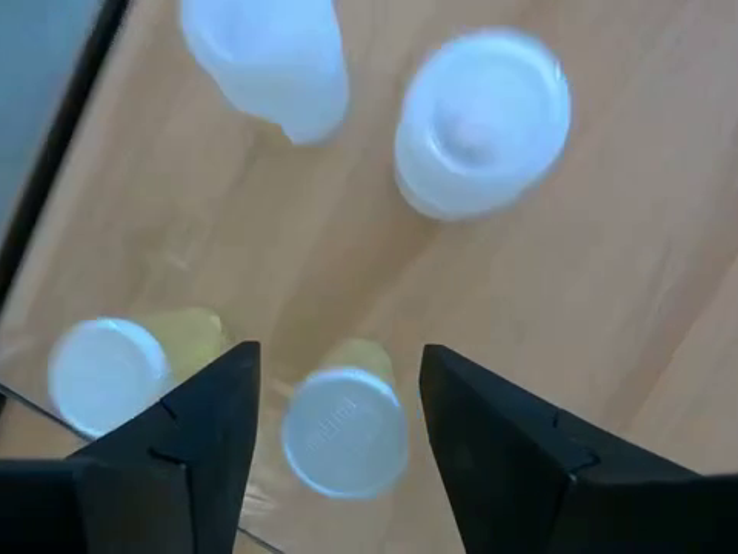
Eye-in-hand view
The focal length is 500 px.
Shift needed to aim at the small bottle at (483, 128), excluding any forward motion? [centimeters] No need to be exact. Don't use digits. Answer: Three centimetres to the right and five centimetres up.
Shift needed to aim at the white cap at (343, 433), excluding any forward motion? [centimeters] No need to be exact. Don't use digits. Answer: Zero centimetres to the left and one centimetre down.
